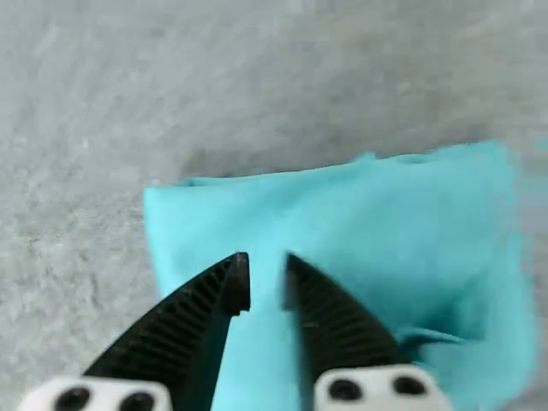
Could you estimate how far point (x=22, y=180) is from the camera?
18.5 centimeters or so.
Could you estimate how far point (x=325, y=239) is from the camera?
16.0 centimeters or so.
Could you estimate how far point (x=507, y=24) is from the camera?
18.6 centimeters or so.
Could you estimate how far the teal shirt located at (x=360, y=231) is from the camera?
16.1 centimeters or so.
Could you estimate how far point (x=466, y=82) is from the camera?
18.7 centimeters or so.
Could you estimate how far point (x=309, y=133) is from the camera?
18.6 centimeters or so.
